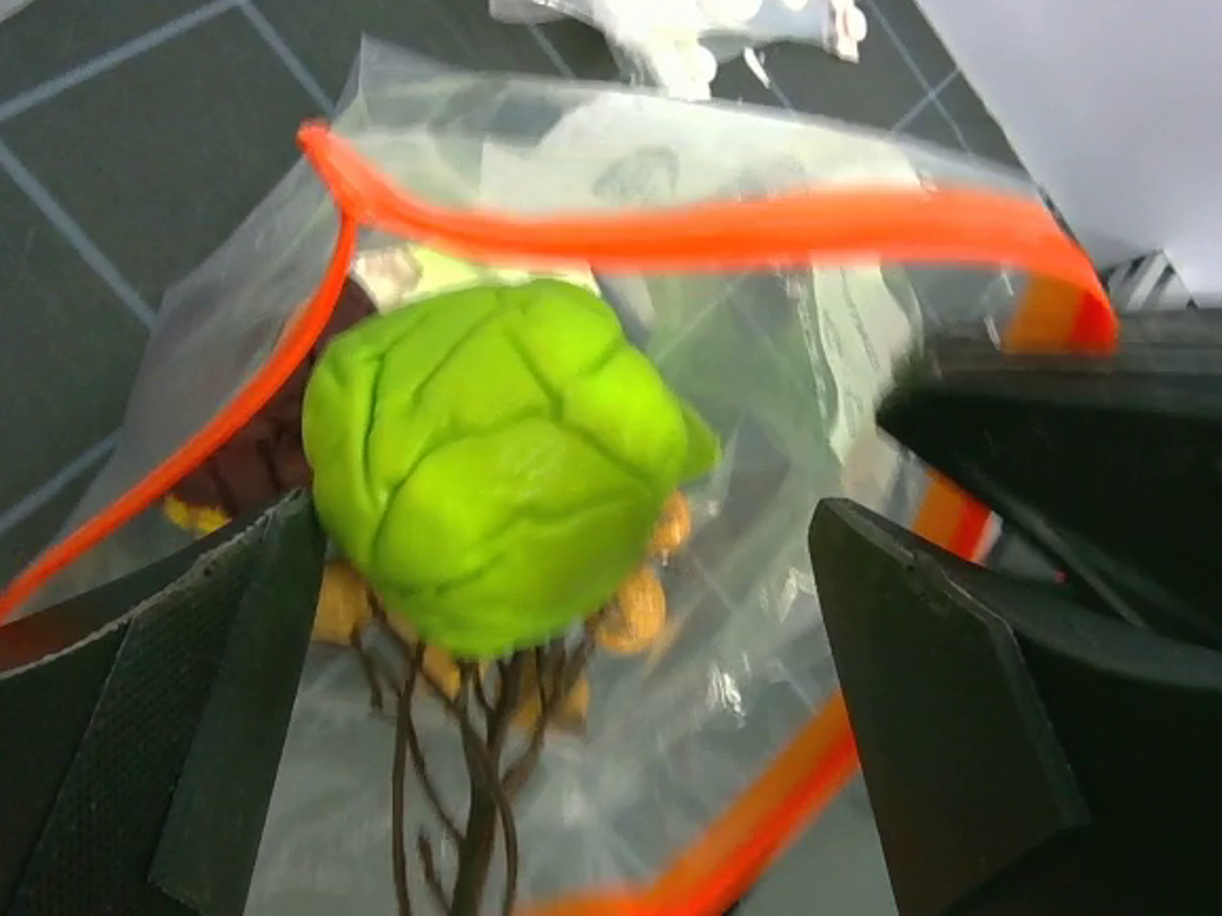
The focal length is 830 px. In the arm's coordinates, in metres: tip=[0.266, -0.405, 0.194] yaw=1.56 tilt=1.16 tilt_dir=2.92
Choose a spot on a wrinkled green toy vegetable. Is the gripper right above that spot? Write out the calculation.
Wrinkled green toy vegetable: at (499, 450)
Going straight down, the gripper lands at: (570, 515)
Error right in the picture ≈ -0.018 m
Error up in the picture ≈ 0.008 m
Picture right, in the arm's axes = (cos(yaw), sin(yaw)) = (cos(1.56), sin(1.56)) = (0.011, 1.000)
Picture up, in the arm's axes = (-sin(yaw), cos(yaw)) = (-1.000, 0.011)
Move = error right × picture right + error up × picture up = -0.018 × (0.011, 1.000) + 0.008 × (-1.000, 0.011) = (-0.008, -0.018) m
New position = tip + move = (0.266, -0.405) + (-0.008, -0.018) = (0.258, -0.423) m
Distance to move = √((-0.008)² + (-0.018)²) = 0.01970 m
Lined up (within 0.02 m)? 0.01970 < 0.02, so yes
